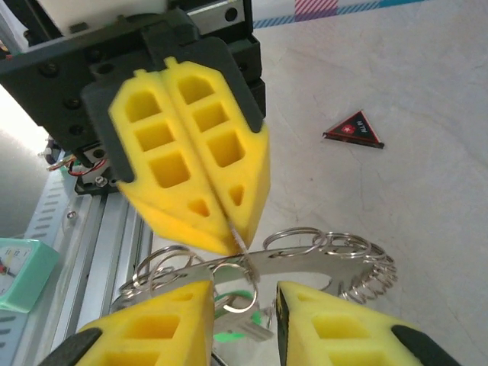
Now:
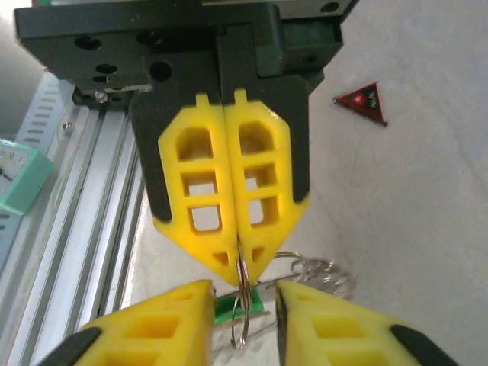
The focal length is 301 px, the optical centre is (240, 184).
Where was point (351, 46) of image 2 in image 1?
[326, 87]
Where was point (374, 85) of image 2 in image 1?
[359, 113]
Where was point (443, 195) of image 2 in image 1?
[468, 200]
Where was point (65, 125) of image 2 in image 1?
[69, 214]
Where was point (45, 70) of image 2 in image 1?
[49, 169]
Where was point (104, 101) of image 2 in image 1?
[104, 185]
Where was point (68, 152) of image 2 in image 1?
[73, 240]
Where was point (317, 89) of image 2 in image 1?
[305, 130]
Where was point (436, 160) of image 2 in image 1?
[447, 167]
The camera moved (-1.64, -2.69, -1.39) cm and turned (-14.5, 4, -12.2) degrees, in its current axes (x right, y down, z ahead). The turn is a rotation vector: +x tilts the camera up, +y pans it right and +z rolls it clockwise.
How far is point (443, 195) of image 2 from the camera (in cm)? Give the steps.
Same point in image 1: (468, 200)
Lens distortion: small
Without the rotation = (468, 200) rotated by (14.5, -4, 12.2) degrees = (436, 169)
Parallax in y = 169 - 195 = -26 px
Pixels from centre = 169 - 184 = -15 px
Depth = (focal length * move down - pixels from centre * move ahead) / parallax = (301 * (-2.69) - (-15) * (-1.39)) / (-26) = (-809.69 - 20.85) / (-26) = -830.54 / (-26) = 31.9 cm
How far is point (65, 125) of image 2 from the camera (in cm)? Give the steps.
Same point in image 1: (69, 214)
Lens distortion: small
Without the rotation = (69, 214) rotated by (14.5, -4, 12.2) degrees = (41, 96)
Parallax in y = 96 - 125 = -29 px
Pixels from centre = 96 - 184 = -88 px
Depth = (focal length * move down - pixels from centre * move ahead) / parallax = (301 * (-2.69) - (-88) * (-1.39)) / (-29) = (-809.69 - 122.32) / (-29) = -932.01 / (-29) = 32.1 cm
